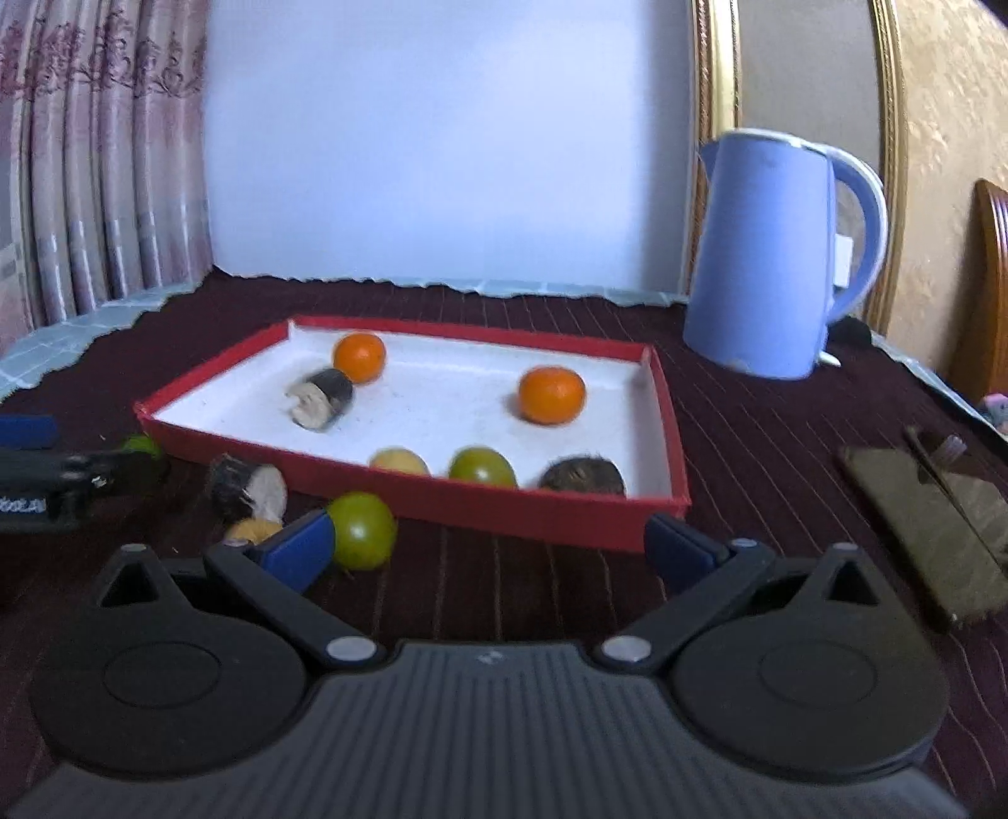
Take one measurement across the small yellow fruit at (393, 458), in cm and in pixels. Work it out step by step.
Physical size ≈ 2.6 cm
Edge pixels: (373, 455), (425, 463)
Size in pixels = √((425 - 373)² + (463 - 455)²) = 53 px
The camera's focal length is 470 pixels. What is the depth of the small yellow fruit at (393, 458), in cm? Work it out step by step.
Distance = focal length × physical size / size in pixels = 470 × 2.6 / 53 = 23.1 cm
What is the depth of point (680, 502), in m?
0.18
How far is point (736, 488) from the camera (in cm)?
24.1
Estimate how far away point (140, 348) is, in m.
0.44
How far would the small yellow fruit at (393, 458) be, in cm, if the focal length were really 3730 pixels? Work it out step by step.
Distance = focal length × physical size / size in pixels = 3730 × 2.6 / 53 = 183.0 cm
